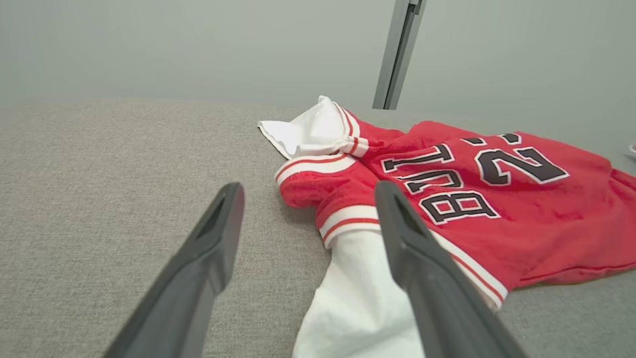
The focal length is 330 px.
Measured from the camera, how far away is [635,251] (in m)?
0.266

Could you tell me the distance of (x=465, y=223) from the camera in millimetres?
265

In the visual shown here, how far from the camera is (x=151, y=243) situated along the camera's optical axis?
0.231 metres

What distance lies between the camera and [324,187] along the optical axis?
238 millimetres

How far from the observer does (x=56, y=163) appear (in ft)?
0.954

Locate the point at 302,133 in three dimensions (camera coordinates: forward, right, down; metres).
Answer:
(0.358, -0.017, -0.049)

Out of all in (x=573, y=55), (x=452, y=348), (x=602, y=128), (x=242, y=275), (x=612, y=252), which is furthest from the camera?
(x=602, y=128)

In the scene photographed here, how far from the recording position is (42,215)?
24.1cm

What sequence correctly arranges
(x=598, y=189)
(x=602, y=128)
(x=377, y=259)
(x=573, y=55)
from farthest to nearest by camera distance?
(x=602, y=128), (x=573, y=55), (x=598, y=189), (x=377, y=259)

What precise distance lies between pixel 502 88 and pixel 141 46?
0.833 metres

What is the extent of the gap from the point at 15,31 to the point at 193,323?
32.75 inches

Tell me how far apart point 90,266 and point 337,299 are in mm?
157

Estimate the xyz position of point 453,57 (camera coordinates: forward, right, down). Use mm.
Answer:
(747, 312, -279)

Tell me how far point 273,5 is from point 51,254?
0.575 m

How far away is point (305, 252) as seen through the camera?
23.9 centimetres

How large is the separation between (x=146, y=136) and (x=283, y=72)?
42.8 centimetres

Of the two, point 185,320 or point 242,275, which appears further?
point 242,275

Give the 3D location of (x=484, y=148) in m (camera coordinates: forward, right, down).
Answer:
(0.293, 0.146, -0.027)

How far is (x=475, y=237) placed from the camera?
0.231 metres

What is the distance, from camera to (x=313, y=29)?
667 mm

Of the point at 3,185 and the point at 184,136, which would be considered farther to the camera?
the point at 184,136

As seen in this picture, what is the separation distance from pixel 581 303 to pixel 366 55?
601mm

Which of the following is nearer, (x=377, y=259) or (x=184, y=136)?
(x=377, y=259)
